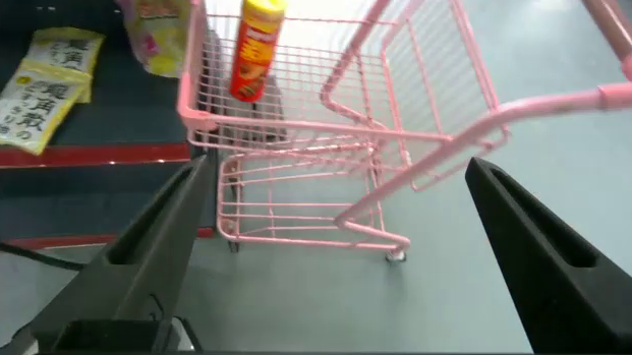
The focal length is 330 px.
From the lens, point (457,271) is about 1.23 m away.
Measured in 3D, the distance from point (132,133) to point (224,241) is 0.54 m.
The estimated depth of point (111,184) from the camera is 0.99 m.
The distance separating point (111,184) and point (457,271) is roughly 1.20 m.
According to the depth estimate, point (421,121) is 1.52 m from the camera.
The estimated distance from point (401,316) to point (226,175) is 0.75 m.
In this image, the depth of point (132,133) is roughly 0.65 m.
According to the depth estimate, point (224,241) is 1.10 m from the camera.
